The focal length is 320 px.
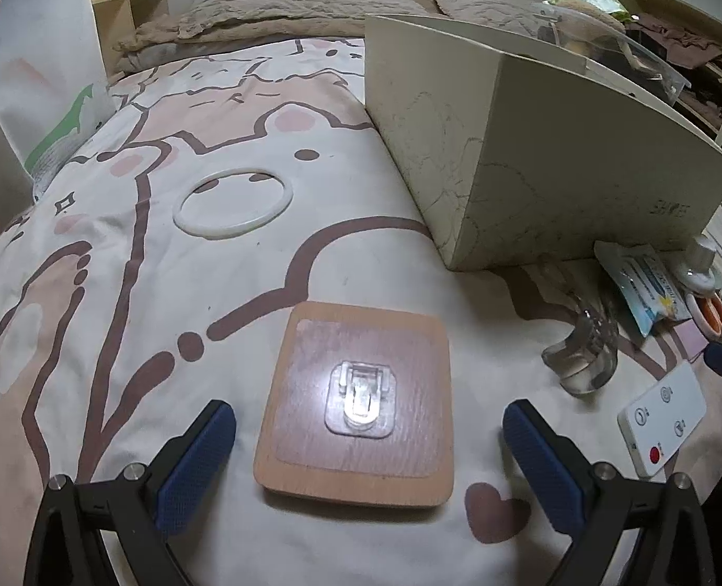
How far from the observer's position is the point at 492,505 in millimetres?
88

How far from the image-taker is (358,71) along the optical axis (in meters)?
0.42

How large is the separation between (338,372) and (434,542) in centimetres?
6.9

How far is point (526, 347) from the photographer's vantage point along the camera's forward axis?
0.13 meters

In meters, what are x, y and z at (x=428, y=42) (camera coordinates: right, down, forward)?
(0.034, -0.130, 0.125)

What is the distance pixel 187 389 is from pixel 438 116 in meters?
0.17

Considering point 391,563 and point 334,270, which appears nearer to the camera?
point 391,563

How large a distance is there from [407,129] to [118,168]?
26.9cm

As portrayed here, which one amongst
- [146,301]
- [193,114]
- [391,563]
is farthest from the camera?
[193,114]

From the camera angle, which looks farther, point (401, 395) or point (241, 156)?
point (241, 156)

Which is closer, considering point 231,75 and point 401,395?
point 401,395

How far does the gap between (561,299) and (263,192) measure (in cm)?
19.5

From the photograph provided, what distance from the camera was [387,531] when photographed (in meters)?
0.08

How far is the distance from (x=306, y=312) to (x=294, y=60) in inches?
22.15

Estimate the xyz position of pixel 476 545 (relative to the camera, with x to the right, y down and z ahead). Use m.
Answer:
(0.039, 0.086, 0.079)

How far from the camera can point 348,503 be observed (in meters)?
0.08

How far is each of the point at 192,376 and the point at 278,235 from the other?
3.59 inches

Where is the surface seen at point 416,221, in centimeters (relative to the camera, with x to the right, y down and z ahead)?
(3.4, -4.4, 19.1)

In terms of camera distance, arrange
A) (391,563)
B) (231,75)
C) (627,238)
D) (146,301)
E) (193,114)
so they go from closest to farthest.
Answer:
(391,563) → (146,301) → (627,238) → (193,114) → (231,75)

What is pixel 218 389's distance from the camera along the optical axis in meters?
0.11

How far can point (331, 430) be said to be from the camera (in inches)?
3.69

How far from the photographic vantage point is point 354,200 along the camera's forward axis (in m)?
0.20

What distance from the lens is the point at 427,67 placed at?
13.7cm
